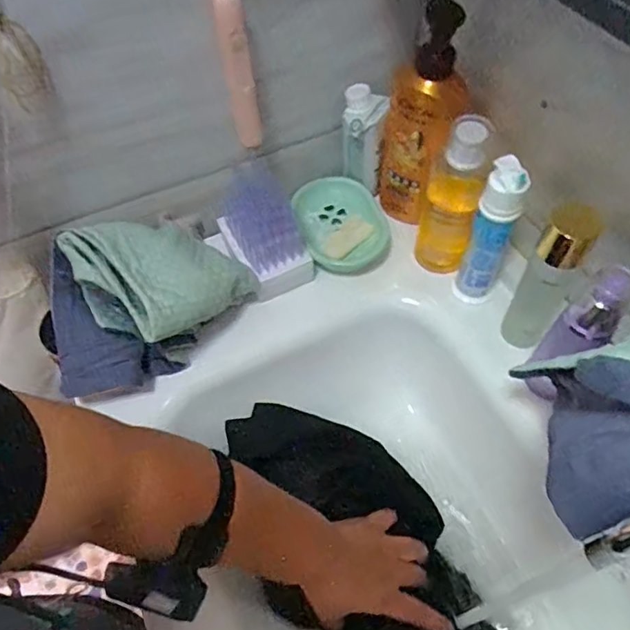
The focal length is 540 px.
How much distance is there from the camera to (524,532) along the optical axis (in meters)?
0.58

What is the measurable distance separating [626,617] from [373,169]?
0.54 m

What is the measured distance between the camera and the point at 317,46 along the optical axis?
58.6 centimetres

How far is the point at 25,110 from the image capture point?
0.49m

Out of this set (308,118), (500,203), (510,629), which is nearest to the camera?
(500,203)

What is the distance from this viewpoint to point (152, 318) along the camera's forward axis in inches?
19.15

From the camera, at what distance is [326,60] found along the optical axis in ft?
1.98

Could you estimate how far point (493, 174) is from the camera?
0.48m

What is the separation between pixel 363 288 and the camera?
2.050 ft

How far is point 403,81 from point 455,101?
0.07 meters

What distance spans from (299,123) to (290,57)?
8.3cm

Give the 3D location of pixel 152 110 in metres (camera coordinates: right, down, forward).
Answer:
(-0.169, -0.212, 0.570)

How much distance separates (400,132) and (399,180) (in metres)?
0.06

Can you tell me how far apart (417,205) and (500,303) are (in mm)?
148

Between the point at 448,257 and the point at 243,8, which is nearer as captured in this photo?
the point at 243,8

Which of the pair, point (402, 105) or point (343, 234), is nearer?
point (402, 105)

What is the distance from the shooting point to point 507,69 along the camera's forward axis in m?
0.49

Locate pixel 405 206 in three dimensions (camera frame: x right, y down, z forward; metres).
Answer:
(0.107, -0.128, 0.647)

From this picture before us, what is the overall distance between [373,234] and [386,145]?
98mm

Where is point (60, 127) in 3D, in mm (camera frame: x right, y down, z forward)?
(-241, -177, 517)

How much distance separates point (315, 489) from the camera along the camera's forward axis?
0.56 m

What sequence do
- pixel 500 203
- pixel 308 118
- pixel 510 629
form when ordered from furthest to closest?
pixel 308 118 → pixel 510 629 → pixel 500 203

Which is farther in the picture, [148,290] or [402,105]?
[402,105]
